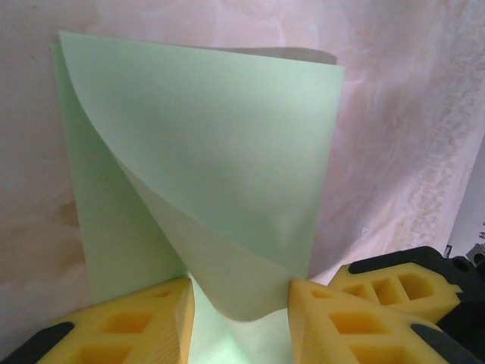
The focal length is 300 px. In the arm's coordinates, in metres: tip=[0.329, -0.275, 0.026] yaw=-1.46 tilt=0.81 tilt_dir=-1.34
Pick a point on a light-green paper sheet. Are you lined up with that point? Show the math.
Light-green paper sheet: pixel (199, 145)
Going straight down, the gripper lands at: (231, 287)
Error right in the image ~ -0.007 m
Error up in the image ~ 0.046 m
Image right, in the arm's axes = (cos(yaw), sin(yaw)) = (cos(-1.46), sin(-1.46)) = (0.111, -0.994)
Image up, in the arm's axes = (-sin(yaw), cos(yaw)) = (0.994, 0.111)
Move = error right * image right + error up * image up = -0.007 * (0.111, -0.994) + 0.046 * (0.994, 0.111) = (0.045, 0.012) m
Goal = tip + move = (0.329, -0.275) + (0.045, 0.012) = (0.374, -0.263) m
Distance to move = sqrt(0.045**2 + 0.012**2) = 0.047 m
Lined up (within 0.02 m)? 0.047 >= 0.02, so no
